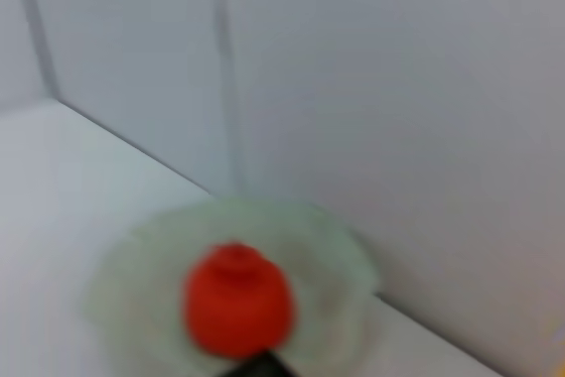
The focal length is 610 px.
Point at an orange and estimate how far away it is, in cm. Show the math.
Pixel: (237, 298)
Opposite edges: (182, 311), (291, 290)
Apparent size = sqrt((291 - 182)^2 + (311 - 290)^2) = 111 px
Real size ≈ 8.4 cm
Distance = focal length * real size / apparent size = 610 * 8.4 / 111 = 46.2 cm
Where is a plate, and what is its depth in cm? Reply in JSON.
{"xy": [135, 266], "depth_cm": 49.2}
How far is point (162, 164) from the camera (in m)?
0.687
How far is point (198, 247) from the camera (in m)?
0.518
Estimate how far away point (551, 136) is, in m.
0.347
